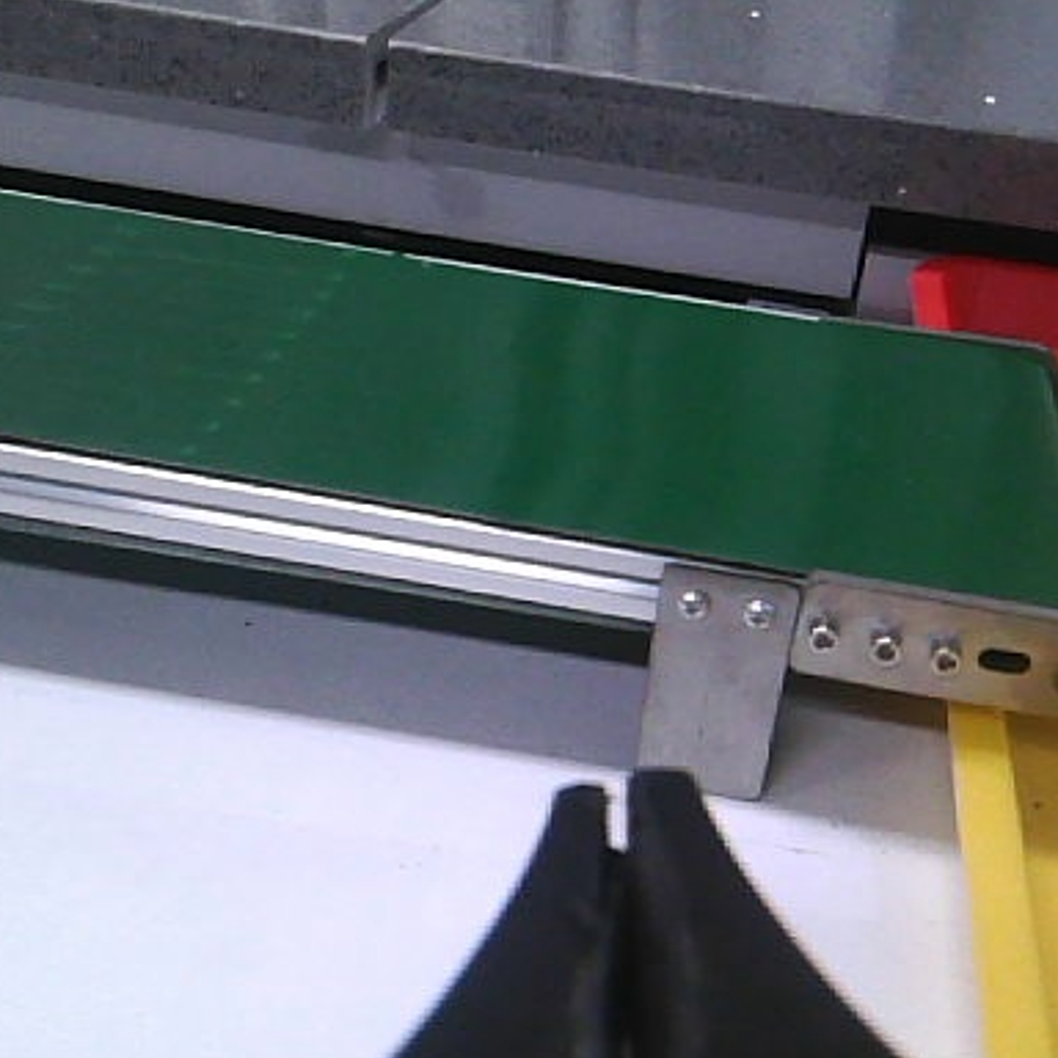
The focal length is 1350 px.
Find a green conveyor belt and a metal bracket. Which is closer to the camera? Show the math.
Green conveyor belt: pixel (568, 409), depth ~ 37.7 cm
Metal bracket: pixel (720, 643), depth ~ 32.8 cm
Depths: 32.8 < 37.7
Closer: metal bracket
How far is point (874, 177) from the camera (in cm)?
57.9
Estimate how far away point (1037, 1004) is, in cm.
27.0
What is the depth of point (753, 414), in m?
0.384
